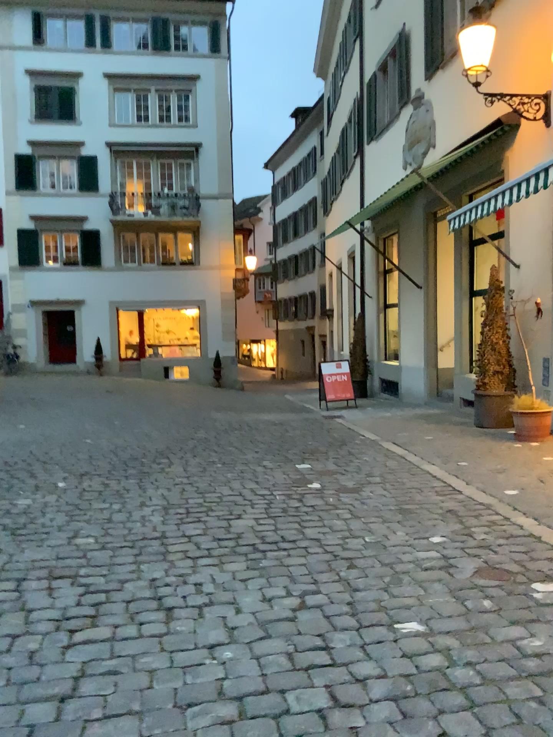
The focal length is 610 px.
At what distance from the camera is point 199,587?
10.2 ft

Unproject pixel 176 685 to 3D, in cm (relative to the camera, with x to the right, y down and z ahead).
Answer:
(-37, 119, 224)

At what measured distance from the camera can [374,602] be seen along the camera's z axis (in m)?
2.93

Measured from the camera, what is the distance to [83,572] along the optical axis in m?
3.30

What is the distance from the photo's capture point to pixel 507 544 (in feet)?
12.1

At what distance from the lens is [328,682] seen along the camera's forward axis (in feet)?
7.43

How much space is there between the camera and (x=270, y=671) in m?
2.34

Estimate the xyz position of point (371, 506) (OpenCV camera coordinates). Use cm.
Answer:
(71, 109, 453)

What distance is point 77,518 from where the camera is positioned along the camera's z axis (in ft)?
13.8

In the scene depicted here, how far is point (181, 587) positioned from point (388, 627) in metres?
1.07

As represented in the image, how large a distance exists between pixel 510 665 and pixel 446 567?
998 mm

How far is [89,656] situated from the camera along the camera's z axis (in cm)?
244

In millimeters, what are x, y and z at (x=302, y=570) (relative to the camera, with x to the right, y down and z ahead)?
(148, 1148, 3342)

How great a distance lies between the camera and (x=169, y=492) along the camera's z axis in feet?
16.0
